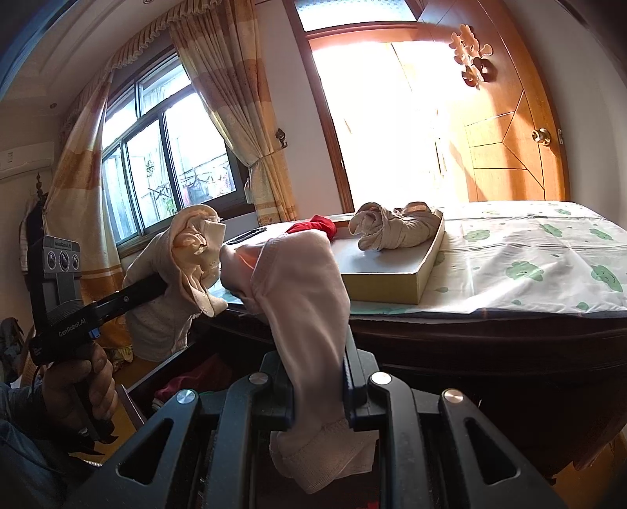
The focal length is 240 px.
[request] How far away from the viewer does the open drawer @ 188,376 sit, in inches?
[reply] 12 inches
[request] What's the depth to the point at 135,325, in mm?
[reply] 159 millimetres
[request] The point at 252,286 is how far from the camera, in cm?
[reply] 9 centimetres
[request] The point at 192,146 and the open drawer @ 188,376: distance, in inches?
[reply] 61 inches
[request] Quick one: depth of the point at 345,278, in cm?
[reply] 21 centimetres
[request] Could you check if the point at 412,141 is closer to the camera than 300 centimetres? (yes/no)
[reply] Yes
